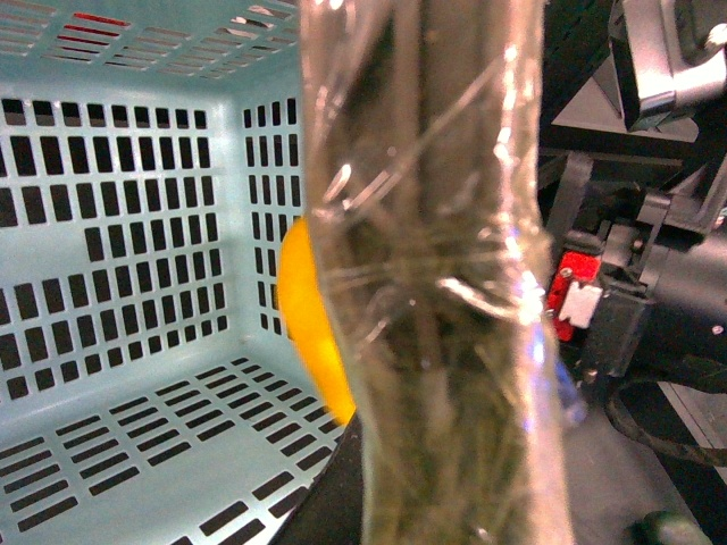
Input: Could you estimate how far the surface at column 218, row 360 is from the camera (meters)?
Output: Depth: 0.368m.
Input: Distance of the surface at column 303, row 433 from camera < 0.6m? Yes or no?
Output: Yes
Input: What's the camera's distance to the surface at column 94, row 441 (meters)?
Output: The camera is 0.277m from the surface at column 94, row 441.
